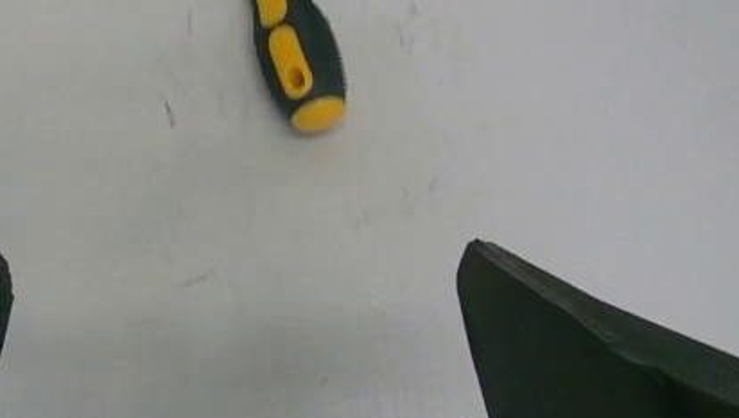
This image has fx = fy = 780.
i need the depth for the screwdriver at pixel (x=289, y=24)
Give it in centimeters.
28.3 cm
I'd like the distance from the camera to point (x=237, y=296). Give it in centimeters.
27.6 cm
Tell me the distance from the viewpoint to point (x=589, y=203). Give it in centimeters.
31.1 cm
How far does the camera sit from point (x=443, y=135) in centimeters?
31.0 cm
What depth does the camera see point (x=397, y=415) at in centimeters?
27.3 cm
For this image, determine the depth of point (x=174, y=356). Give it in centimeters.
26.6 cm
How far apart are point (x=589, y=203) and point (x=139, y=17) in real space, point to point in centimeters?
19.3 cm
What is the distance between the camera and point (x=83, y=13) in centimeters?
30.2 cm
